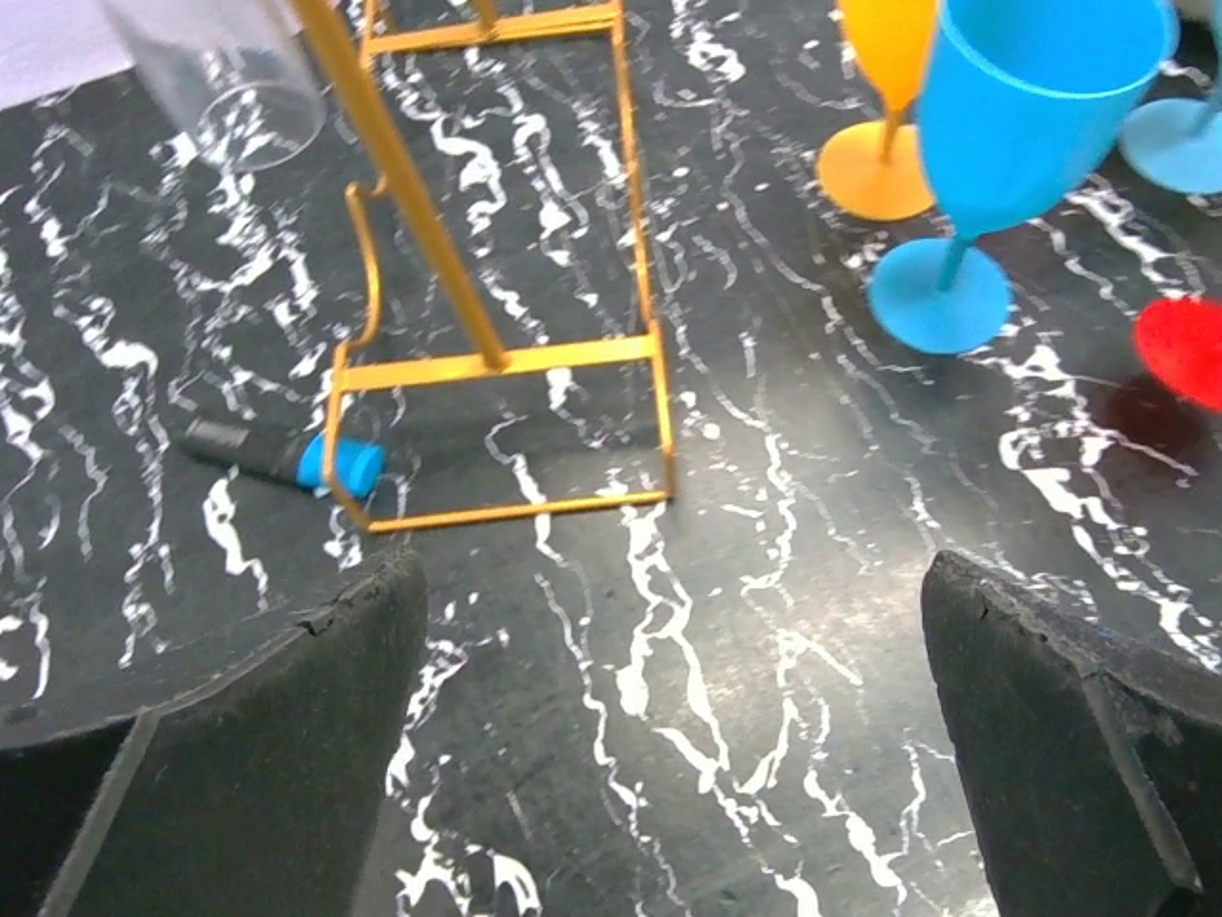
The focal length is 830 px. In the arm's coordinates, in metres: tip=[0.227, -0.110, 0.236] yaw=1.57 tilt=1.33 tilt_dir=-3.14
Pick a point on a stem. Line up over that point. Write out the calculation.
Stem: pixel (946, 281)
Spot straight below the gripper: (692, 738)
Gap right in the image ~ 0.133 m
Gap up in the image ~ 0.224 m
Image right, in the arm's axes = (cos(yaw), sin(yaw)) = (cos(1.57), sin(1.57)) = (0.001, 1.000)
Image up, in the arm's axes = (-sin(yaw), cos(yaw)) = (-1.000, 0.001)
Move = gap right * image right + gap up * image up = 0.133 * (0.001, 1.000) + 0.224 * (-1.000, 0.001) = (-0.224, 0.133) m
Target = tip + move = (0.227, -0.110) + (-0.224, 0.133) = (0.003, 0.023) m
Distance to move = sqrt((-0.224)**2 + 0.133**2) = 0.261 m
Lined up already (within 0.02 m)? 0.261 >= 0.02, so no
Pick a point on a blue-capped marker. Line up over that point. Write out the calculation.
Blue-capped marker: pixel (270, 449)
Spot straight below the gripper: (692, 738)
Gap right in the image ~ -0.204 m
Gap up in the image ~ 0.133 m
Image right, in the arm's axes = (cos(yaw), sin(yaw)) = (cos(1.57), sin(1.57)) = (0.001, 1.000)
Image up, in the arm's axes = (-sin(yaw), cos(yaw)) = (-1.000, 0.001)
Move = gap right * image right + gap up * image up = -0.204 * (0.001, 1.000) + 0.133 * (-1.000, 0.001) = (-0.133, -0.204) m
Target = tip + move = (0.227, -0.110) + (-0.133, -0.204) = (0.094, -0.314) m
Distance to move = sqrt((-0.133)**2 + (-0.204)**2) = 0.244 m
Lined up already (within 0.02 m)? 0.244 >= 0.02, so no
